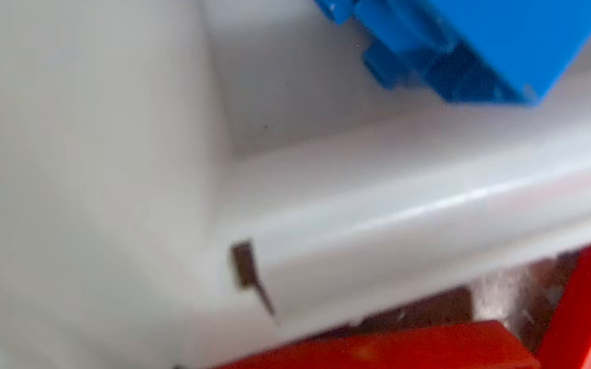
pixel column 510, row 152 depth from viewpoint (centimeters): 6.4
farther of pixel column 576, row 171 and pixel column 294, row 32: pixel column 294, row 32
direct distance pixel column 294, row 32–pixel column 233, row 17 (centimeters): 1.2
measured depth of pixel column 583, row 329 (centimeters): 9.9
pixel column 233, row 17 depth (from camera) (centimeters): 9.6
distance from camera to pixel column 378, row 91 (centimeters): 9.9
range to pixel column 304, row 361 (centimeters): 9.7
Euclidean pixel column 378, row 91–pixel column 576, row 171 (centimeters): 4.7
